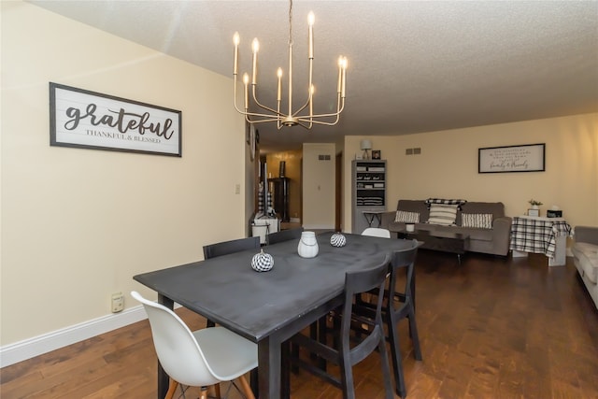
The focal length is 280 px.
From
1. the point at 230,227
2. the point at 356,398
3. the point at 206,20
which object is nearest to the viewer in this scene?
the point at 356,398

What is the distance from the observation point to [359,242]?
2227 mm

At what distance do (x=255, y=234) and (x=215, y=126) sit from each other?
5.39ft

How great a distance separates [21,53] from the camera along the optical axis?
5.85ft

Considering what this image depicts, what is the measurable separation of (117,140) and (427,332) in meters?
2.81

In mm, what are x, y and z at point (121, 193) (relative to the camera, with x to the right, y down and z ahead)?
(-1407, -44, 2246)

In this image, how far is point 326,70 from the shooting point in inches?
108

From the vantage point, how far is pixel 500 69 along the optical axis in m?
2.71

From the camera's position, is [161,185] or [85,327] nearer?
[85,327]

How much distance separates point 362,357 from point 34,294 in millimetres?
2110

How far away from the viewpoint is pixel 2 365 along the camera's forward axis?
5.70 feet

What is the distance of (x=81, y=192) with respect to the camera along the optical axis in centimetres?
205

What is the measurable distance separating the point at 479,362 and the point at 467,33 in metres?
2.27

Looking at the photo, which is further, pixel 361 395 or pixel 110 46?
pixel 110 46

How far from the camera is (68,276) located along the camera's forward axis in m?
2.01

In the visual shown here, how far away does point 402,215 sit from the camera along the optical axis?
5.53 metres

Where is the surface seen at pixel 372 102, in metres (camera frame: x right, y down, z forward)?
(0.98, -1.30, 3.80)

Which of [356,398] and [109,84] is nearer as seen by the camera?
[356,398]

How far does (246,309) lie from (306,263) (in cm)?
63

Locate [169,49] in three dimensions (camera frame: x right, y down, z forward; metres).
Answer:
(-1.08, -1.25, 2.38)

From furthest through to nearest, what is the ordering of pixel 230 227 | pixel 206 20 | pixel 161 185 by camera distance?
pixel 230 227, pixel 161 185, pixel 206 20

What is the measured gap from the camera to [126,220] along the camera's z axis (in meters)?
2.28

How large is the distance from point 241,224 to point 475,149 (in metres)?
4.61
